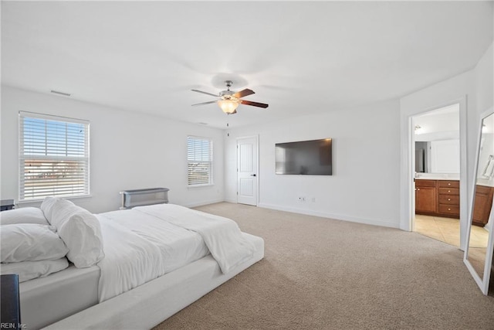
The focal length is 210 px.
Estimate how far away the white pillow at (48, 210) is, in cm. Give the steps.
Edge pixels: (48, 223), (73, 203)
Actual size ≈ 33.6 cm
Size in pixels = √((73 − 48)² + (223 − 203)²) = 32 px
Distance from the camera = focal length × actual size ÷ size in pixels = 210 × 33.6 ÷ 32 = 220.5 cm
